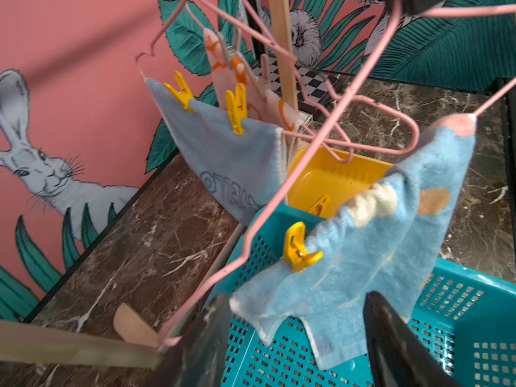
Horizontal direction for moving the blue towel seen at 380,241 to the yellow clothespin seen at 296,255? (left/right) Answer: left
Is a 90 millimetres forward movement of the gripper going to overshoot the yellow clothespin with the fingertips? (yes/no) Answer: yes
